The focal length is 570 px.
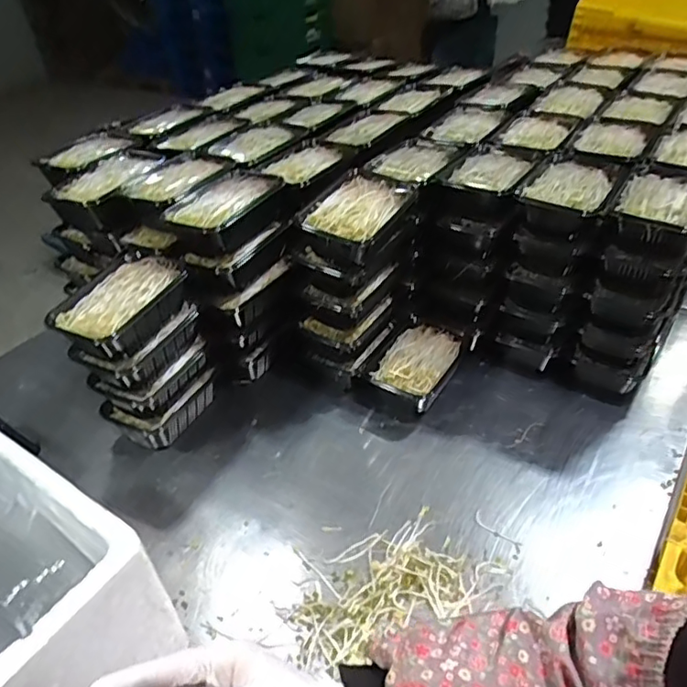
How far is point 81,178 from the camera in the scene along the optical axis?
3.103 ft

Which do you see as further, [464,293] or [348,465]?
[464,293]

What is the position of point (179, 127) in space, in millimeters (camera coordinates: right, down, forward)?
(-333, -437, 1164)

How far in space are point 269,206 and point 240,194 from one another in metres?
0.050

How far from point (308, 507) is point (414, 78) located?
935mm

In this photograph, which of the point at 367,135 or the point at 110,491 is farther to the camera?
the point at 367,135

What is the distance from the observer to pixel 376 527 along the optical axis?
76.7 cm

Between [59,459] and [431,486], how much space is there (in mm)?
571

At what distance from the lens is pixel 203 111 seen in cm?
118.1

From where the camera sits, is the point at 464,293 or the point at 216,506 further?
the point at 464,293

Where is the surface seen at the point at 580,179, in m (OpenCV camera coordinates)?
(0.352, -0.243, 0.853)

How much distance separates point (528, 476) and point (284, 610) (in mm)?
382

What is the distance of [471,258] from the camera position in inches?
36.53

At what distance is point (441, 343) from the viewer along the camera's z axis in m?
0.969

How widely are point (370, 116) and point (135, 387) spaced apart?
2.213 ft

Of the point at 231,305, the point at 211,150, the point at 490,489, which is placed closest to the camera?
the point at 490,489

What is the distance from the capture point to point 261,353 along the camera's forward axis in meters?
0.981

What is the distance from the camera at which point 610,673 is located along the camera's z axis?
1.161 ft

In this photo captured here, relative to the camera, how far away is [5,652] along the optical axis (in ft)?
1.468

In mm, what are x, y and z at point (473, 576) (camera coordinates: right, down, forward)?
(159, 286, 705)

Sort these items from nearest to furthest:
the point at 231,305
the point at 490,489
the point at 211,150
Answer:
the point at 490,489 → the point at 231,305 → the point at 211,150

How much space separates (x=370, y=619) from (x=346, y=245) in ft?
1.542

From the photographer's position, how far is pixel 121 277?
0.809 m
